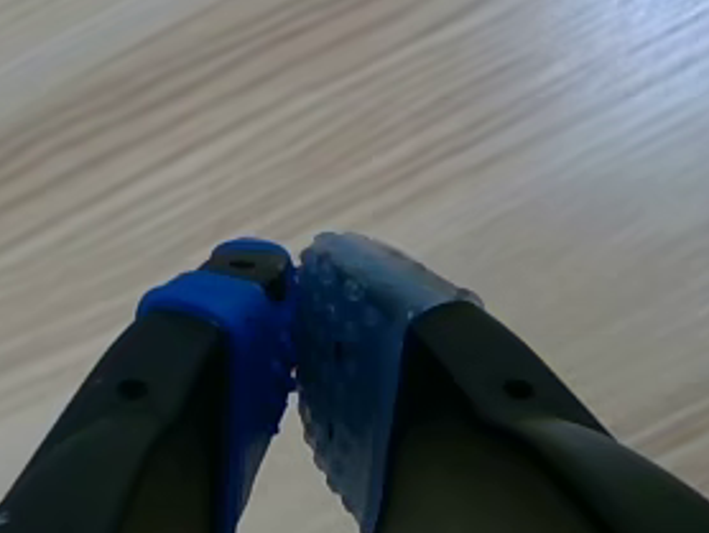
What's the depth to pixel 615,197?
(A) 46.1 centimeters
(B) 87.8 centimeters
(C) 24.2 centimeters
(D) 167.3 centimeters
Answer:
C
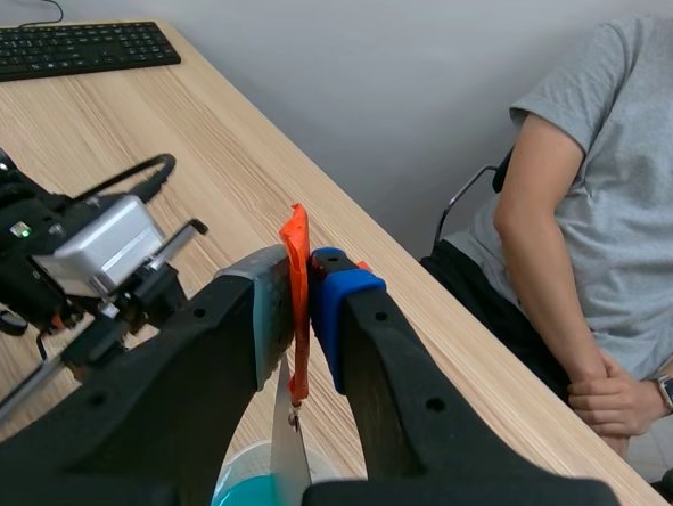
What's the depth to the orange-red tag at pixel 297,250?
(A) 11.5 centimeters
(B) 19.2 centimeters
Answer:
A
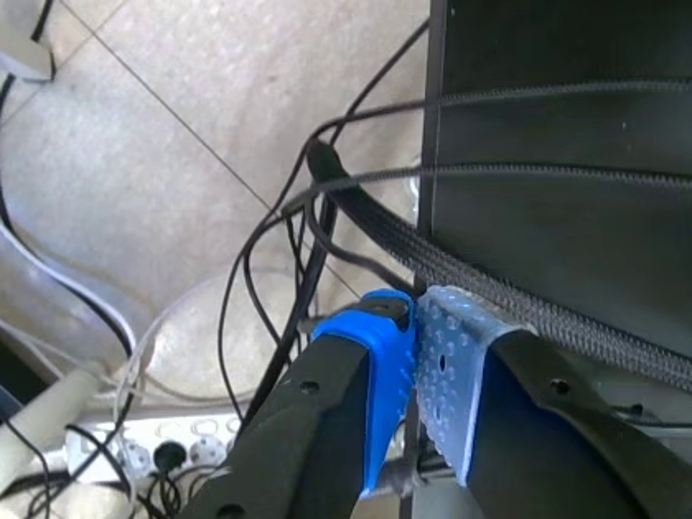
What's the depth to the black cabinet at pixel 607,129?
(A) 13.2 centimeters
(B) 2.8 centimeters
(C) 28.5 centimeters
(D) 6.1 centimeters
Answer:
C
